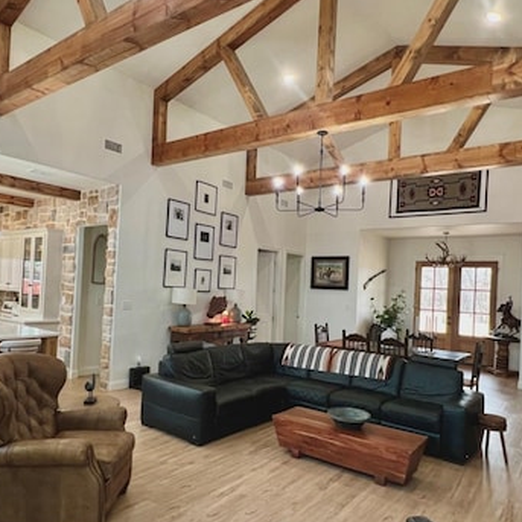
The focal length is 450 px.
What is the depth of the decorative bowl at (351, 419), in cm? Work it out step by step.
Edge pixels: (327, 413), (370, 418)
Real size: about 37.2 cm
Apparent size = sqrt((370 - 327)^2 + (418 - 413)^2) = 43 px
Depth = focal length * real size / apparent size = 450 * 37.2 / 43 = 389.3 cm
